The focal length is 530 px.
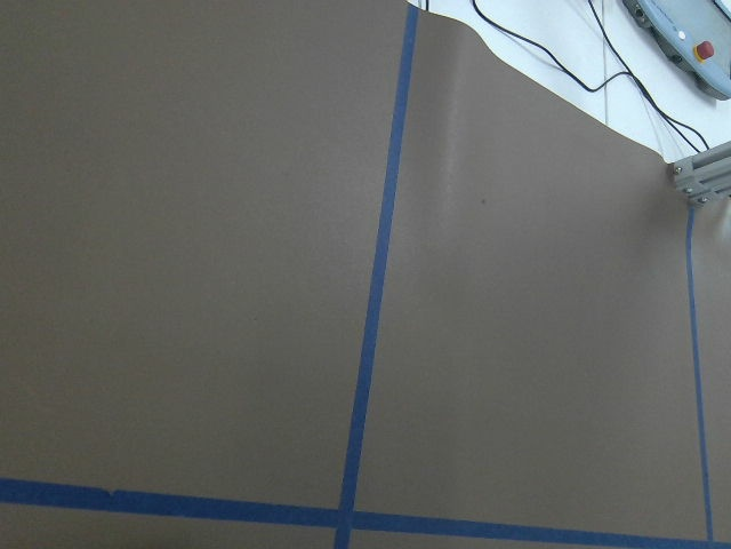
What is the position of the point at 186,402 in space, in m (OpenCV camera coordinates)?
(-0.097, 0.068, 0.287)

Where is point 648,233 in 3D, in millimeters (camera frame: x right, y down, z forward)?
(298, -45, 558)

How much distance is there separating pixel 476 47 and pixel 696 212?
0.348m

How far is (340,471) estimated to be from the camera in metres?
0.324

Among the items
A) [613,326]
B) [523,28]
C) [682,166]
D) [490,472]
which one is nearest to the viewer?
[490,472]

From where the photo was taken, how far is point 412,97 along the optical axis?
0.424 metres

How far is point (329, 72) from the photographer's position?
38.6 cm

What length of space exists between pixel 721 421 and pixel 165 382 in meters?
0.562

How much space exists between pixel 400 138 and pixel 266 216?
0.437 feet

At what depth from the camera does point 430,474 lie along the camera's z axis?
0.357 metres

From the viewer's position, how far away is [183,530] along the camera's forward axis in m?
0.273

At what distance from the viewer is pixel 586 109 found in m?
0.746

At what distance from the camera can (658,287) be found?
54.7 cm

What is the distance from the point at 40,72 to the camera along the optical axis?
11.21 inches

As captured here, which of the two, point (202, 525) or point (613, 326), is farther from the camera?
point (613, 326)

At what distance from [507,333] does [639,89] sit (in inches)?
24.56

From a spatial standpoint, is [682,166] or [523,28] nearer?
[682,166]

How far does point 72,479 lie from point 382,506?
0.177m

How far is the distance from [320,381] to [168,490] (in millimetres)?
103

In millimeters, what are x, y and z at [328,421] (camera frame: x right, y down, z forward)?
(-23, 89, 327)

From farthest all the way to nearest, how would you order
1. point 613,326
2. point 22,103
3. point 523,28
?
point 523,28 > point 613,326 > point 22,103

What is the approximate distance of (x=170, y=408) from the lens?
282mm

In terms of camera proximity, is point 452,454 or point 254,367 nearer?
point 254,367
